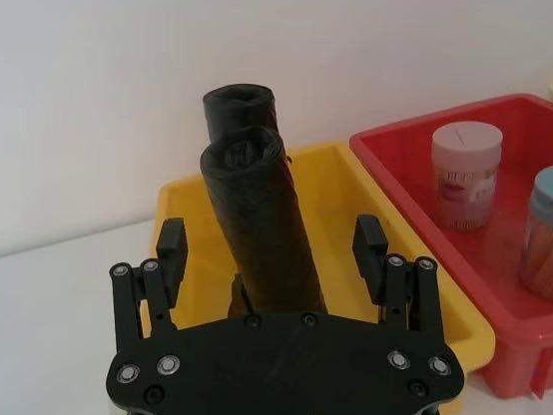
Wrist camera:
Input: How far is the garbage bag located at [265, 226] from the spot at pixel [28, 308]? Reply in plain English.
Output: About 331 mm apart.
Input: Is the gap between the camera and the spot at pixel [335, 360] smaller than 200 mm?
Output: Yes
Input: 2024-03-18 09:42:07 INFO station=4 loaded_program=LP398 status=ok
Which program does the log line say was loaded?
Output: The log line says the loaded program was LP398.
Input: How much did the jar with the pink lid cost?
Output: I can't tell its price from the photo.
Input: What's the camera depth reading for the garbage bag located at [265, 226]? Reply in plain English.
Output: Roughly 194 mm from the viewpoint.
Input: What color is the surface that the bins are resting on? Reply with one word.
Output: White
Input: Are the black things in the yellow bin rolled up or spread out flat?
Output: They are rolled up.
